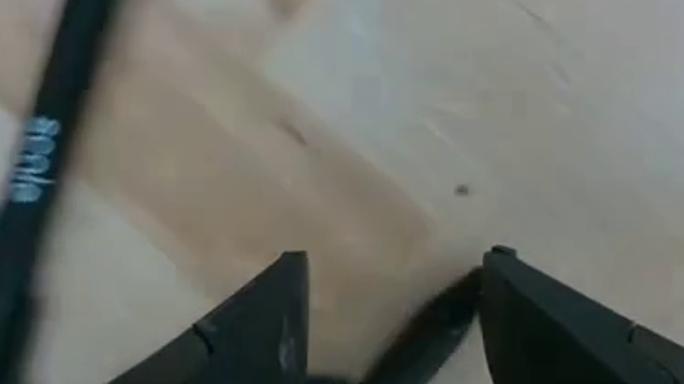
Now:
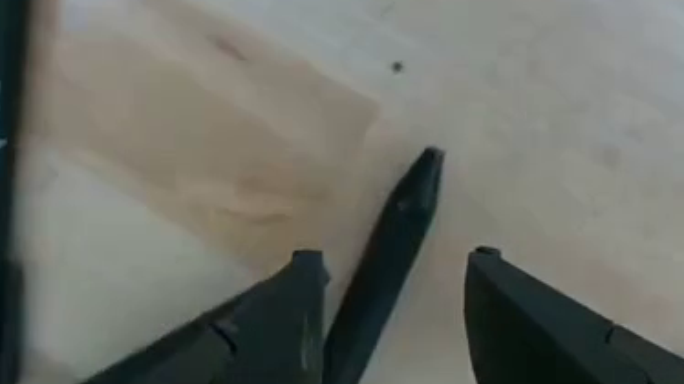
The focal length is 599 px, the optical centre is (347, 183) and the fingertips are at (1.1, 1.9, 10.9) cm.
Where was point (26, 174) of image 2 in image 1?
[64, 213]
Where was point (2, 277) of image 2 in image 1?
[22, 302]
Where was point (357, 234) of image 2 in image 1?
[390, 332]
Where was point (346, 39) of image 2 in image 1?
[414, 148]
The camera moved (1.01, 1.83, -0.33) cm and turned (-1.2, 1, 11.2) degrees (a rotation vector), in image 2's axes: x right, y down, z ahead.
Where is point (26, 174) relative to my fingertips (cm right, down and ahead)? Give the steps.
Match in image 1: (64, 213)
Lens distortion: small
With the camera's turn undone = (64, 213) rotated by (1.2, -1, -11.2) degrees = (62, 256)
Parallax in y = 256 - 174 = 82 px
Pixels from centre = 256 - 183 = 73 px
Depth = (focal length · move down - pixels from centre · move ahead) / parallax = (599 · 1.83 - 73 · (-0.33)) / 82 = (1096.17 - (-24.09)) / 82 = 1120.26 / 82 = 13.7 cm
Right of the camera = (x - centre x) · depth / focal length = (26 - 347) · 13.7 / 599 = -7.3 cm
Down from the camera = (y - centre y) · depth / focal length = (174 - 183) · 13.7 / 599 = -0.2 cm
From the fingertips = (right, down, depth) - fingertips = (-7.3, -0.2, 13.7) - (1.1, 1.9, 10.9) = (-8.4, -2.1, 2.8) cm
Between the fingers? no
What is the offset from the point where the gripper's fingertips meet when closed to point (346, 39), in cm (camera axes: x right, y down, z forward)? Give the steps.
Match in image 1: (414, 148)
Lens distortion: small
With the camera's turn undone = (414, 148) rotated by (1.2, -1, -11.2) degrees = (394, 124)
Parallax in y = 124 - 39 = 85 px
Pixels from centre = 124 - 183 = -59 px
Depth = (focal length · move down - pixels from centre · move ahead) / parallax = (599 · 1.83 - (-59) · (-0.33)) / 85 = (1096.17 - 19.47) / 85 = 1076.7 / 85 = 12.7 cm
Right of the camera = (x - centre x) · depth / focal length = (346 - 347) · 12.7 / 599 = 0.0 cm
Down from the camera = (y - centre y) · depth / focal length = (39 - 183) · 12.7 / 599 = -3.1 cm
From the fingertips = (right, down, depth) - fingertips = (0.0, -3.1, 12.7) - (1.1, 1.9, 10.9) = (-1.1, -5.0, 1.8) cm
Between the fingers? no
